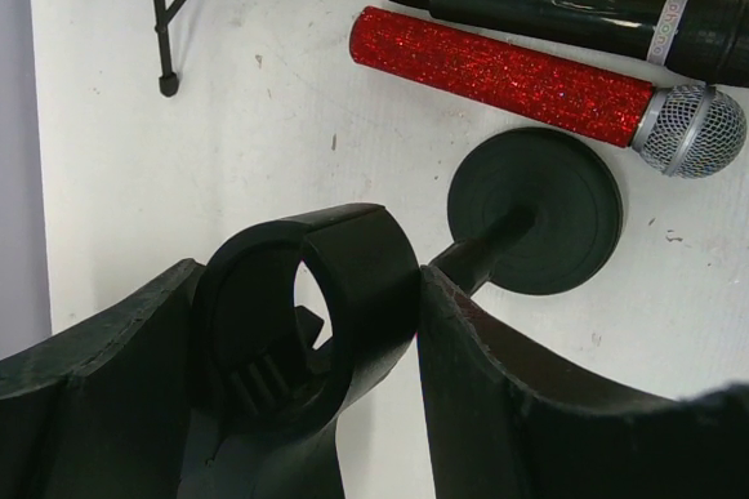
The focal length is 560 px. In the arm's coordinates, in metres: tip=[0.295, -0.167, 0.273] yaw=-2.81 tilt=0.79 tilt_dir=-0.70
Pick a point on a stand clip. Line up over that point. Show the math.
Stand clip: pixel (368, 261)
Spot straight below the gripper: (310, 276)
Gap right in the picture ≈ 0.021 m
Gap up in the picture ≈ 0.011 m
Picture right, in the arm's axes = (cos(yaw), sin(yaw)) = (cos(-2.81), sin(-2.81)) = (-0.946, -0.326)
Picture up, in the arm's axes = (-sin(yaw), cos(yaw)) = (0.326, -0.946)
Move = gap right * picture right + gap up * picture up = 0.021 * (-0.946, -0.326) + 0.011 * (0.326, -0.946) = (-0.016, -0.017) m
Target = tip + move = (0.295, -0.167) + (-0.016, -0.017) = (0.279, -0.184) m
Distance to move = sqrt((-0.016)^2 + (-0.017)^2) = 0.023 m
Already lined up (within 0.02 m)? 0.023 >= 0.02, so no
